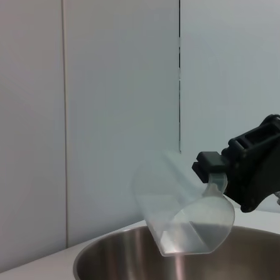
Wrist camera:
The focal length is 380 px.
### At what distance from the camera does the spot at pixel <257, 6> appear, in m? Answer in a sentence.
The scene depth at the spot at pixel <257, 6> is 0.833 m.

### How far does the spot at pixel <266, 245> lie from the point of view of this shot, in m? Answer in a sentence.
The spot at pixel <266, 245> appears at a camera distance of 0.385 m.

### If I'm looking through this camera, how far away is the spot at pixel <109, 219>, in m? Answer in a sentence.
Measured from the camera, the spot at pixel <109, 219> is 0.728 m away.

### What's the as-the-crow-flies distance from the spot at pixel <219, 19> to the spot at pixel <266, 245>, in m? Answer in a sentence.
The spot at pixel <219, 19> and the spot at pixel <266, 245> sit about 0.630 m from each other.

### So how far away from us is the spot at pixel <219, 19> in this picture, in m? Answer in a sentence.
The camera sees the spot at pixel <219, 19> at a depth of 0.882 m.

### depth from camera for the spot at pixel <123, 13>
Report lengths in m. Answer in a sentence.
The range from the camera to the spot at pixel <123, 13> is 0.750 m.

### Any idea how far the spot at pixel <123, 13> is from the spot at pixel <233, 276>, in m? Answer in a sentence.
As the crow flies, the spot at pixel <123, 13> to the spot at pixel <233, 276> is 0.543 m.

### Identify whichever of the spot at pixel <60, 144> and the spot at pixel <233, 276> lies farther from the camera. Answer in a sentence.
Comparing how far the spot at pixel <60, 144> and the spot at pixel <233, 276> are from the camera, the farther is the spot at pixel <60, 144>.

